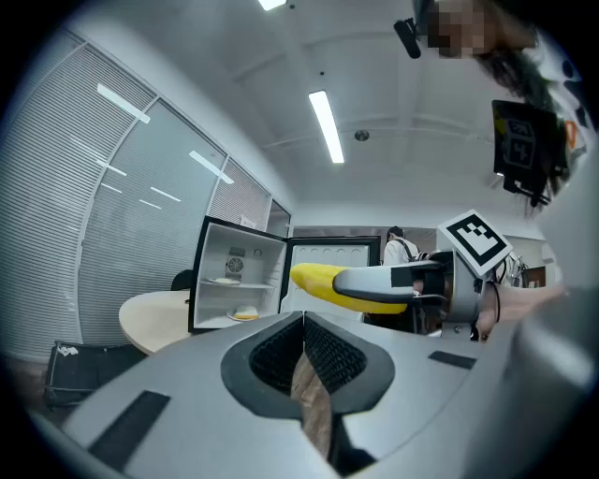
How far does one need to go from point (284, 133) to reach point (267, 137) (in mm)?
333

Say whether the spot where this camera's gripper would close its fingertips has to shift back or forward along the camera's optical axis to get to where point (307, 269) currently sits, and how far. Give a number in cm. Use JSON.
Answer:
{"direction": "forward", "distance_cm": 6.9}

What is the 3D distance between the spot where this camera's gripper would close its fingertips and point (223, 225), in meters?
0.54

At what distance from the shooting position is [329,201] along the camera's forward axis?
10.036ft

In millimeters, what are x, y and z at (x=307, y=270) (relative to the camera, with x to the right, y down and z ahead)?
(9, 39, 178)

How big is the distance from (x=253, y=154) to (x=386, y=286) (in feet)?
8.43

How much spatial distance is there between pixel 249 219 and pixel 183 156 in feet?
3.96

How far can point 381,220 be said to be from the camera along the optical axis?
2562mm

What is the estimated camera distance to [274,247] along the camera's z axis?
0.77 metres

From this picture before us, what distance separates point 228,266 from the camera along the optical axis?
70.2 centimetres

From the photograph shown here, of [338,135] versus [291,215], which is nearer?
[338,135]

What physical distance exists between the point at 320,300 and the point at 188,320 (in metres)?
0.52

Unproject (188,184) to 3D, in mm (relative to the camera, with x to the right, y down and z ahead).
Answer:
(-1168, -579, 1191)

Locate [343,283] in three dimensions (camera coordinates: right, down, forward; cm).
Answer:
(4.0, 4.0, 12.6)

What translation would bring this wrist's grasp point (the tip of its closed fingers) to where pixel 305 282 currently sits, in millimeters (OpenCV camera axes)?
(-2, -1, 61)

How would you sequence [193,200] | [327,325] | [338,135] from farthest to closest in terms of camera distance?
[338,135] → [193,200] → [327,325]

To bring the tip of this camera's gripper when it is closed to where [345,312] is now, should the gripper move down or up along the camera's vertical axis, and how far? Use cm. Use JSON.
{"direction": "down", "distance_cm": 20.7}

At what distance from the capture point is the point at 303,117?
197.3 centimetres

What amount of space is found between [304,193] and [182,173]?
8.629 feet

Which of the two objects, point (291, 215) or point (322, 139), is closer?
point (322, 139)

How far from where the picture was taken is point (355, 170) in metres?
2.96

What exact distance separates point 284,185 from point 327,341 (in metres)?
3.15

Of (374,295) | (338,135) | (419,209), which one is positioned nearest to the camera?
(374,295)

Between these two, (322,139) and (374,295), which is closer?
(374,295)

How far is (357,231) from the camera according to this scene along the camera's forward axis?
9.327ft

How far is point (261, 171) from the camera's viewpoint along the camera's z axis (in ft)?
7.43

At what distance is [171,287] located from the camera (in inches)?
33.17
